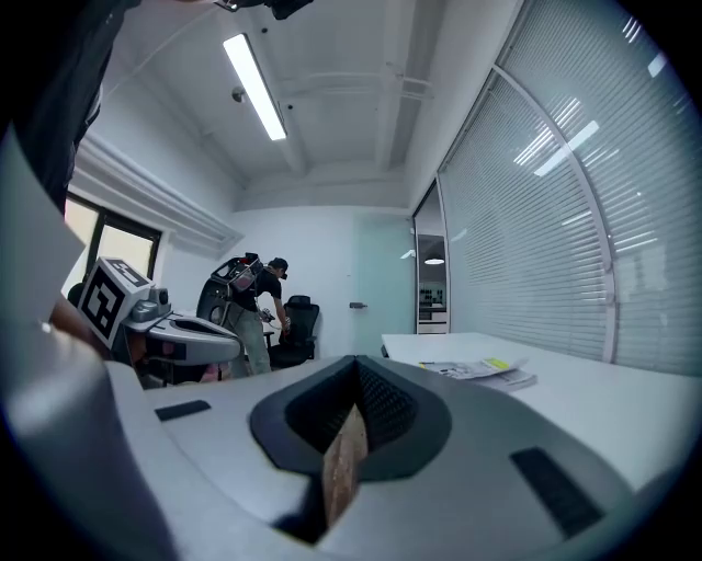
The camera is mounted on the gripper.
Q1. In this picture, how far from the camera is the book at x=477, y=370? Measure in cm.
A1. 33

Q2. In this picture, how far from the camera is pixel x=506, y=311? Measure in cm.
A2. 65

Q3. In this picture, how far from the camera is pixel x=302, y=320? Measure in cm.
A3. 200

